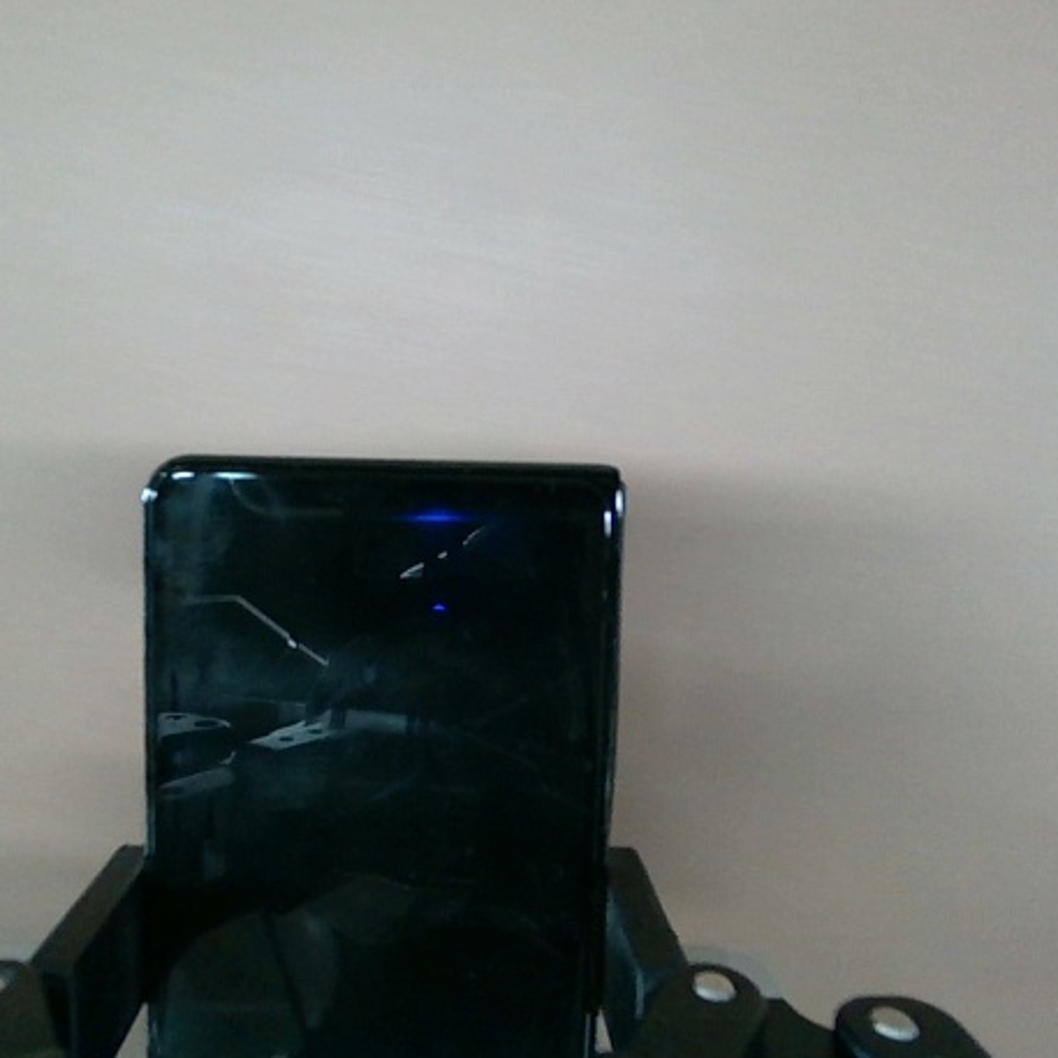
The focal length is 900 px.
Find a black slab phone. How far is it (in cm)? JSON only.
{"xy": [383, 637], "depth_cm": 12.8}
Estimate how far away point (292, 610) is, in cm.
12.8
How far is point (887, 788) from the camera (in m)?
0.212
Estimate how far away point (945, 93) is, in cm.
18.4
